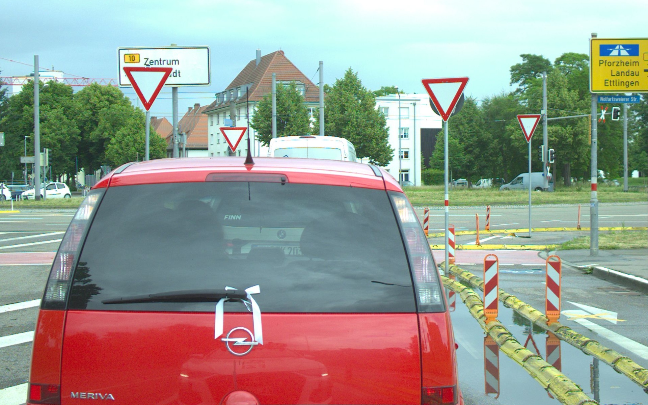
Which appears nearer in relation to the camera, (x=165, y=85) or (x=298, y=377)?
(x=298, y=377)

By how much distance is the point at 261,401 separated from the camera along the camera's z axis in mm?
3892

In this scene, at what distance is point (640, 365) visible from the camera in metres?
9.50

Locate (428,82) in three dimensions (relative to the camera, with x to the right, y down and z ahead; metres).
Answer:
(1.98, -2.15, 21.58)

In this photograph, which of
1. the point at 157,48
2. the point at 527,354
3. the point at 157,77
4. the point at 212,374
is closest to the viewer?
the point at 212,374

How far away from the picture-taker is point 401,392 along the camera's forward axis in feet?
12.9

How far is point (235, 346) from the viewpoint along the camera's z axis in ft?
12.8

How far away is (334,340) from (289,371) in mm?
187

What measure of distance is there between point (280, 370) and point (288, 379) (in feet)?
0.14

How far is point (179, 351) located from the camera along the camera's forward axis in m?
3.92

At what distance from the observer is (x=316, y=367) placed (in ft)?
12.9

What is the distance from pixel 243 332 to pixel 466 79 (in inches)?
612

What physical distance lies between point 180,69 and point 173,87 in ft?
13.8

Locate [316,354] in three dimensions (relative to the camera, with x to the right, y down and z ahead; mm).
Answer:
(-18, 529, 3944)

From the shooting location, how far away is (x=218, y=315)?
12.8ft

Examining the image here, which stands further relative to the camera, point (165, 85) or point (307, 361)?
point (165, 85)

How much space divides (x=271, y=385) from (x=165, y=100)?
50.9 feet

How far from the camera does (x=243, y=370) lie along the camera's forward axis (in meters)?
3.87

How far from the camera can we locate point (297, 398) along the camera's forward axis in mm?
3900

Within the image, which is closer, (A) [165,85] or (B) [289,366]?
(B) [289,366]

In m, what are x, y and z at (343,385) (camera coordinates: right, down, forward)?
(0.07, 0.63, 3.90)

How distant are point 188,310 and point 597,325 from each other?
906 centimetres

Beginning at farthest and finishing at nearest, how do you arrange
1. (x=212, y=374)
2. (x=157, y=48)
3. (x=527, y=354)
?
(x=157, y=48) → (x=527, y=354) → (x=212, y=374)
